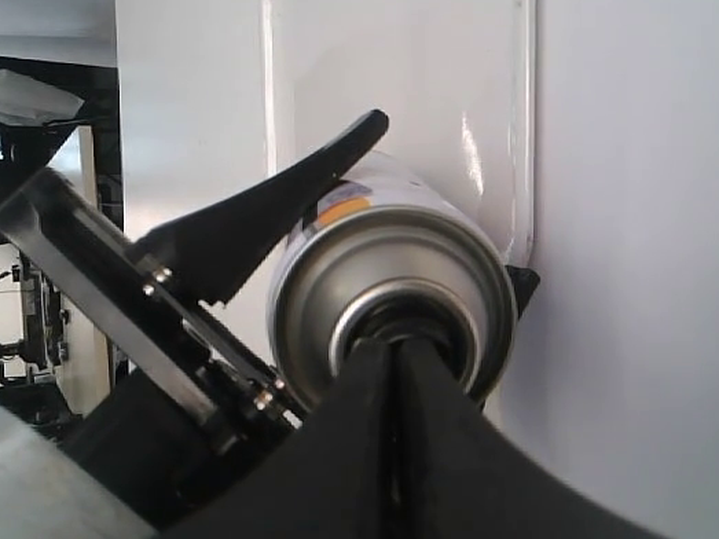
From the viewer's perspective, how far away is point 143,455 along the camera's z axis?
0.176 m

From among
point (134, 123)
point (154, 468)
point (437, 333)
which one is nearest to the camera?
point (437, 333)

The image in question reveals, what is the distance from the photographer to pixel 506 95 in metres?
0.239

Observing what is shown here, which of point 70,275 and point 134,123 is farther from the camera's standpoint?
point 134,123

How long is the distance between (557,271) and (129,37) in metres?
0.681

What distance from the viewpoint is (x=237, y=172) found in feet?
1.553

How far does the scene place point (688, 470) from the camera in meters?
0.194

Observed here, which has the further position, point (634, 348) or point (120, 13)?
point (120, 13)

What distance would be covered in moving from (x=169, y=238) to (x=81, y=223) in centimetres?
2.7

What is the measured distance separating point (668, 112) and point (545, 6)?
0.199 ft

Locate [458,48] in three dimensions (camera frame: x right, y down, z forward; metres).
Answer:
(0.038, -0.086, 0.259)

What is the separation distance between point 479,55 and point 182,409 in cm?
16.3

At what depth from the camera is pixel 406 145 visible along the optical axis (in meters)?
0.294

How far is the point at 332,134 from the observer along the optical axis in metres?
0.352

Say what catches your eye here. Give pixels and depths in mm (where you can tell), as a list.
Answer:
- tray [399, 74]: 294 mm
- spray can [392, 294]

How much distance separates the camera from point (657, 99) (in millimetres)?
190

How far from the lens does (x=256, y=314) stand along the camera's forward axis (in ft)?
1.523

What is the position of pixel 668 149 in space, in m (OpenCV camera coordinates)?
(0.087, -0.034, 0.188)
